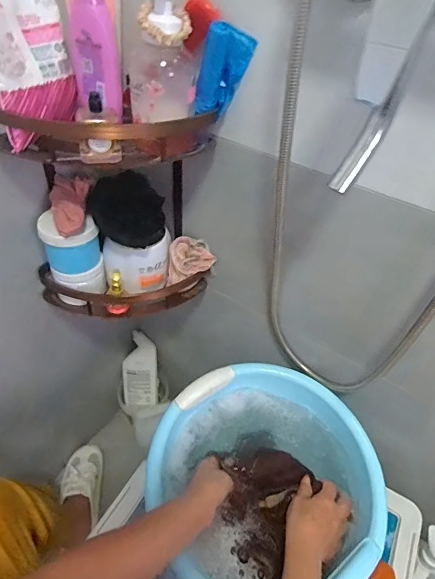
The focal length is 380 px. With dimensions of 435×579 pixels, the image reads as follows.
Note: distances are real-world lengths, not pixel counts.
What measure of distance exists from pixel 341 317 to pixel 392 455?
411 millimetres

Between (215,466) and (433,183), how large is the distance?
1.636ft

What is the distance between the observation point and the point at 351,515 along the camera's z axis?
1.944 feet

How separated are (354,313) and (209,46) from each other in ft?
1.611

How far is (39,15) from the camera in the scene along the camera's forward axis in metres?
0.441

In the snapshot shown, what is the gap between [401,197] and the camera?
1.476ft

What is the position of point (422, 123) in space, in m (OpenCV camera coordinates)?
(0.223, -0.181, 0.397)

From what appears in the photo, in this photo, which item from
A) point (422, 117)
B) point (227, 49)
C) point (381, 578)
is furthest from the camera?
point (381, 578)

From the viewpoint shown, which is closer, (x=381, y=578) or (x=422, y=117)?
(x=422, y=117)

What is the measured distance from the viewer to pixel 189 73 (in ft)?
1.442

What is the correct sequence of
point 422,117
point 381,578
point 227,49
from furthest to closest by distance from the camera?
point 381,578
point 227,49
point 422,117

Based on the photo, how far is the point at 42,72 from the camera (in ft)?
1.468

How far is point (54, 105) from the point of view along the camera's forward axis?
0.470 meters

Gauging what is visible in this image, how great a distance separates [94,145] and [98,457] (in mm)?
850

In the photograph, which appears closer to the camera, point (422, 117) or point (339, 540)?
point (422, 117)

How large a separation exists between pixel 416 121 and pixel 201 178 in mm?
321

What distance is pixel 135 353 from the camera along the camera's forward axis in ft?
3.398

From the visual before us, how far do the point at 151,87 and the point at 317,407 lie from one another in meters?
0.562

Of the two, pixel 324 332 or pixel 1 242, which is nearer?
pixel 1 242

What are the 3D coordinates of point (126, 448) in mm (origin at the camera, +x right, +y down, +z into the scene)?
(-260, 454, 1127)

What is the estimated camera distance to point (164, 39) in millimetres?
402

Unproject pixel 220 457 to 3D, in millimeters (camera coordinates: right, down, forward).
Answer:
(5, 268, 626)

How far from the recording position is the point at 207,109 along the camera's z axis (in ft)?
1.573
